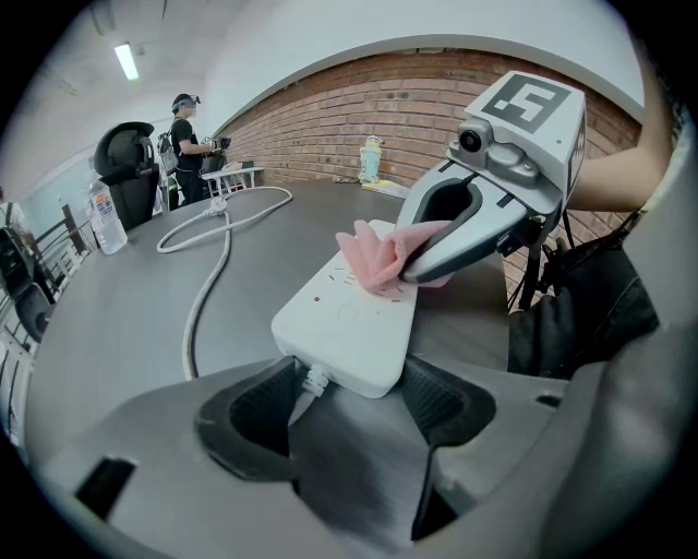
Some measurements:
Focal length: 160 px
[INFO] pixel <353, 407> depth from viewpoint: 8.5cm
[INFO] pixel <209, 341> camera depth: 10.5cm
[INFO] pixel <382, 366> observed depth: 8.2cm
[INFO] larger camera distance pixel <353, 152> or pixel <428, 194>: Pixel <353, 152>
